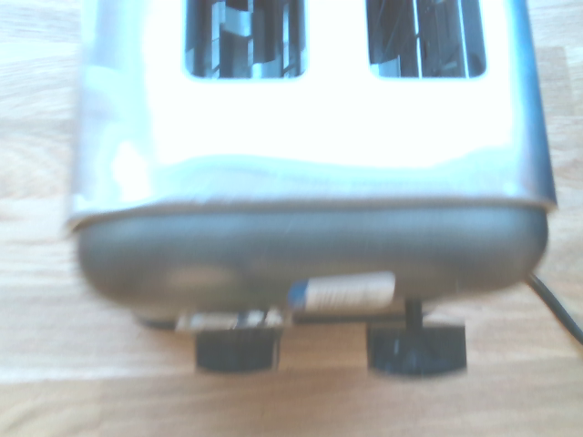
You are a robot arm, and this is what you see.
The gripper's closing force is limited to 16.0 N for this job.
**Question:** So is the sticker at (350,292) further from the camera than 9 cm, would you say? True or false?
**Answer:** true

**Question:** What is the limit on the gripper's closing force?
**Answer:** The closing force is limited to 16.0 N.

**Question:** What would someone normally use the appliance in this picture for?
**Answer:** It is a toaster, normally used for browning slices of bread.

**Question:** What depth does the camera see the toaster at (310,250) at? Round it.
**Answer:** 16 cm

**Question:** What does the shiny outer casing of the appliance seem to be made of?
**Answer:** It seems to be made of polished metal.

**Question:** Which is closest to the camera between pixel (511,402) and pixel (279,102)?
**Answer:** pixel (279,102)

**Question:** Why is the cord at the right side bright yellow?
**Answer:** The cord at the right isn't yellow; it is dark, close to black.

